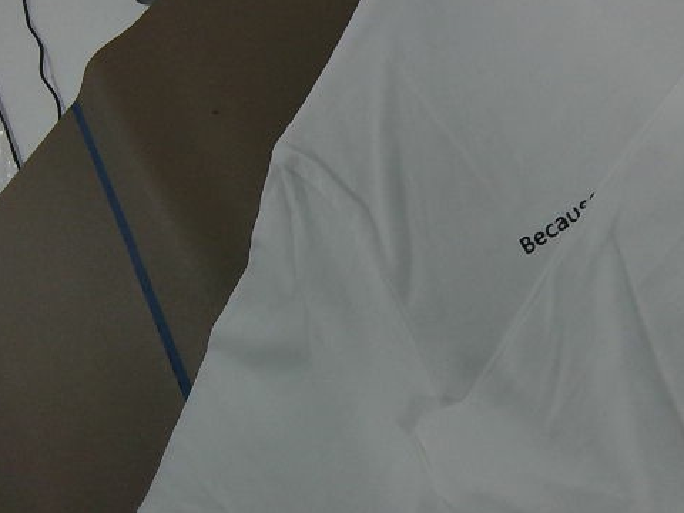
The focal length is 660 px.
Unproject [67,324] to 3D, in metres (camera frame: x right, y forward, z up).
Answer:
(-0.218, 0.542, -0.054)

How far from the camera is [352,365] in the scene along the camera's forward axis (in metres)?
0.382

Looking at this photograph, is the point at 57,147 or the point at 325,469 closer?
the point at 325,469

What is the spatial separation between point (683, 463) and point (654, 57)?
180mm

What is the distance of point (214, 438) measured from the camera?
17.36 inches

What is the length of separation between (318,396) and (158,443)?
146mm

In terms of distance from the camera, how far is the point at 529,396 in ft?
1.046

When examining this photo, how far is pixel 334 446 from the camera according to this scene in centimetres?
38.7

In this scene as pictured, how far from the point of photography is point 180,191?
473 millimetres

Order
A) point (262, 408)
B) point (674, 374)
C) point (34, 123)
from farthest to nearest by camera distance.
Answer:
point (34, 123) > point (262, 408) > point (674, 374)

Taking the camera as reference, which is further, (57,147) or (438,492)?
(57,147)

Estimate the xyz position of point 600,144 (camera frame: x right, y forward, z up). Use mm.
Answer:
(122, 304, 53)

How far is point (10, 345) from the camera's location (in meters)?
0.589

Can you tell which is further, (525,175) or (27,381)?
(27,381)

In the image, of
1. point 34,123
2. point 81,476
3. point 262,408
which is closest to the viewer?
point 262,408

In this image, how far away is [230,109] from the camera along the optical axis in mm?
448

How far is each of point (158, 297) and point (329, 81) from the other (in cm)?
20.0

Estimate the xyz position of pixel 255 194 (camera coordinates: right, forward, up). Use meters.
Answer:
(-0.056, 0.433, 0.041)

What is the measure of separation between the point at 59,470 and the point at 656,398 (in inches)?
17.86

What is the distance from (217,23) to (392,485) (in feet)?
1.061

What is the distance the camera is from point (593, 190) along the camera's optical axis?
0.305 metres

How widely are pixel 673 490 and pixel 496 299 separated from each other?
11.4 cm

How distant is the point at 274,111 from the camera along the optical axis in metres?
0.426
